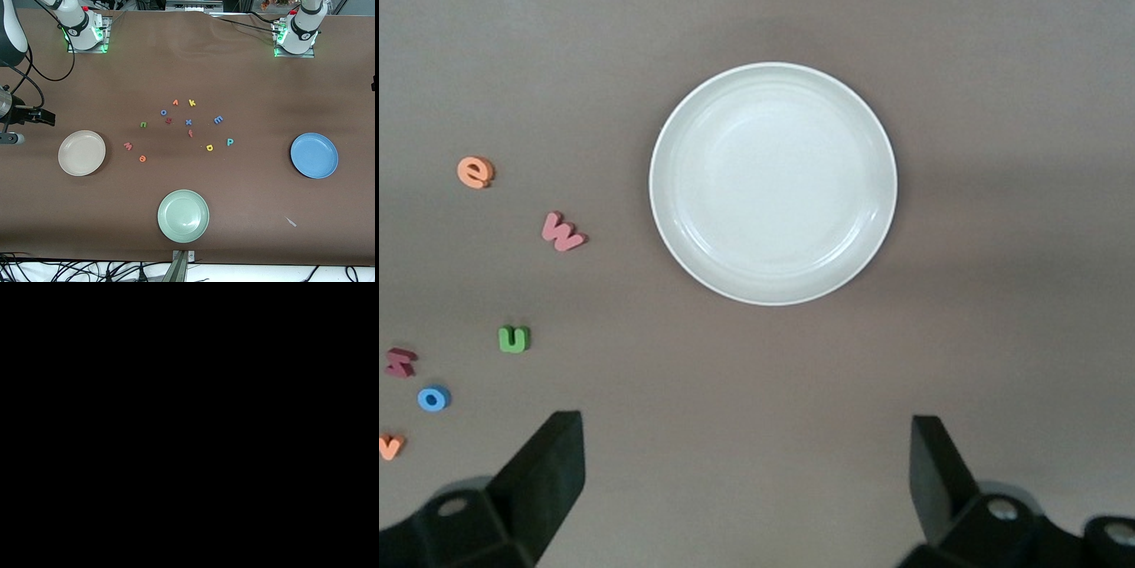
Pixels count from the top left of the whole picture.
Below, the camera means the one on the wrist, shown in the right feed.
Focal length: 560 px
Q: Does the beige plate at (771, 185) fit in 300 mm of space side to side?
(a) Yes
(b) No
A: (a)
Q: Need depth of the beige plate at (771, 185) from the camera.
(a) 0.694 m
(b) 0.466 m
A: (b)
